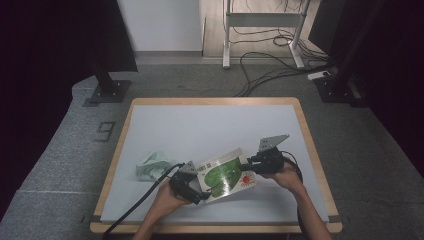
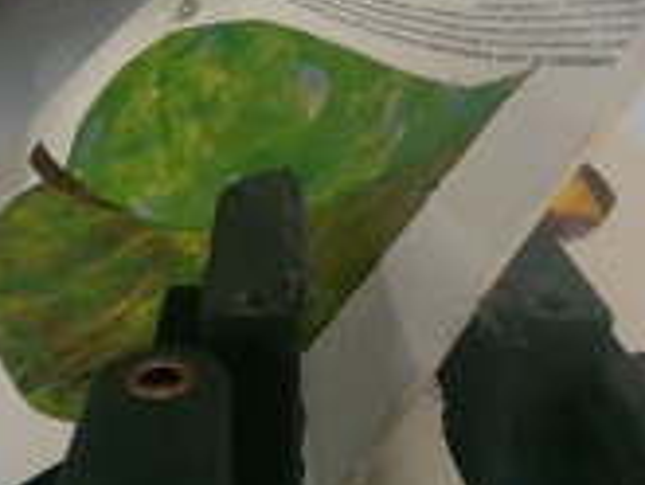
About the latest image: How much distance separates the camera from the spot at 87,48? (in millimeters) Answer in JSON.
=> {"result_mm": 277}
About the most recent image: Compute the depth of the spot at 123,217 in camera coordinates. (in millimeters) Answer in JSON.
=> {"result_mm": 197}
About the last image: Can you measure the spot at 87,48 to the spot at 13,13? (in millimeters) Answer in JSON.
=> {"result_mm": 41}
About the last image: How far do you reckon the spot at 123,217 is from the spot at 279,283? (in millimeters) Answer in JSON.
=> {"result_mm": 123}
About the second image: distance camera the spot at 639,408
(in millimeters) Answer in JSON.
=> {"result_mm": 69}
